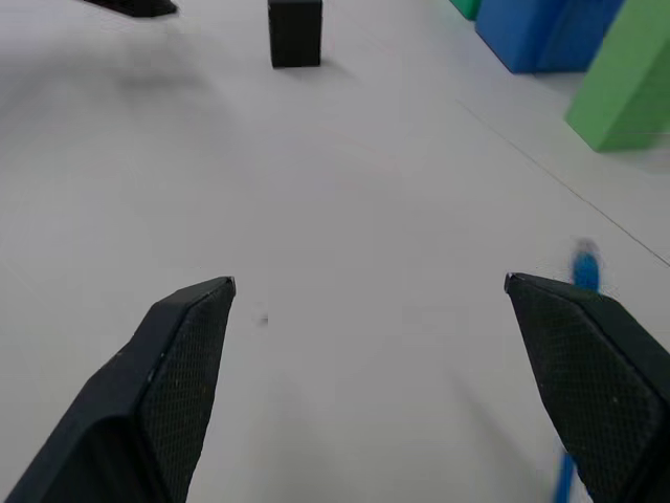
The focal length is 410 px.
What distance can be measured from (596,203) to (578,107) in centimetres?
9.9

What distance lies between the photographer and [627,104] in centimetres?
27.3

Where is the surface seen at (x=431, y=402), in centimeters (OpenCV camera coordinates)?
(3.7, 5.5, 14.9)

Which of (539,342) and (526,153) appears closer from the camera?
(539,342)

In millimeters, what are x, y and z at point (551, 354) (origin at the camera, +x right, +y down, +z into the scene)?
(44, 21, 82)

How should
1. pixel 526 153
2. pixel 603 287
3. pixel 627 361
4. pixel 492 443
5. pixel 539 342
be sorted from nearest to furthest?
pixel 627 361 → pixel 539 342 → pixel 492 443 → pixel 603 287 → pixel 526 153

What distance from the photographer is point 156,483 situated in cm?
6.2

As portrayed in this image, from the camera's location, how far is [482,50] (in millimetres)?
405

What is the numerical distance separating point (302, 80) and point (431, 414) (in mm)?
283

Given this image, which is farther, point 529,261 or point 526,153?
point 526,153

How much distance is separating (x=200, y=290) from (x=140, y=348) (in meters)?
0.023

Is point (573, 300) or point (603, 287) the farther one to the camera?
point (603, 287)

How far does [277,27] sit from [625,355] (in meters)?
0.339

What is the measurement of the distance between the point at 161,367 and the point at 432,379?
0.381ft

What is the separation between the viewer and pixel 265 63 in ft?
1.154

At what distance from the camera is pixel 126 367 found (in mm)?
62

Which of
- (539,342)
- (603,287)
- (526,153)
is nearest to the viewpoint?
(539,342)

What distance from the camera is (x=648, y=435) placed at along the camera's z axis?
0.059 meters

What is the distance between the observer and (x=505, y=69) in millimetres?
379

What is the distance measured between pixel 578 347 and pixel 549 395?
0.015m

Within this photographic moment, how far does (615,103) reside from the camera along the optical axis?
28.1 cm

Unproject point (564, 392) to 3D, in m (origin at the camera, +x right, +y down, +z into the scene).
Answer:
(0.044, 0.027, 0.077)

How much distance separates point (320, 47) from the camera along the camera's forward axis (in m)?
0.348
